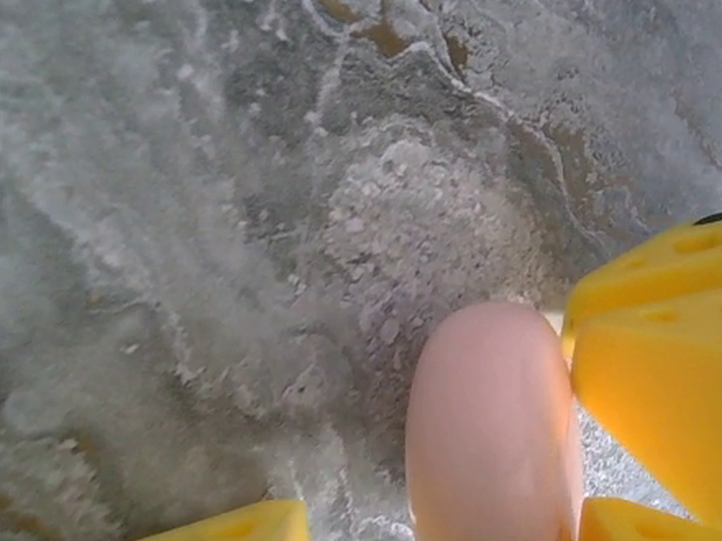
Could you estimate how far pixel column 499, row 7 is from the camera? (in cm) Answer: 12 centimetres
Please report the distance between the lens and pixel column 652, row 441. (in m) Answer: 0.09 metres
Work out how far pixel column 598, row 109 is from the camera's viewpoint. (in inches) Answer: 6 inches
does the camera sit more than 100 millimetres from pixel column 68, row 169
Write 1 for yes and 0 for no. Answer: 0
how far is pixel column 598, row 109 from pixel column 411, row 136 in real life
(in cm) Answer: 6 centimetres
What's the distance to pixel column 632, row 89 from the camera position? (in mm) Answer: 149 millimetres
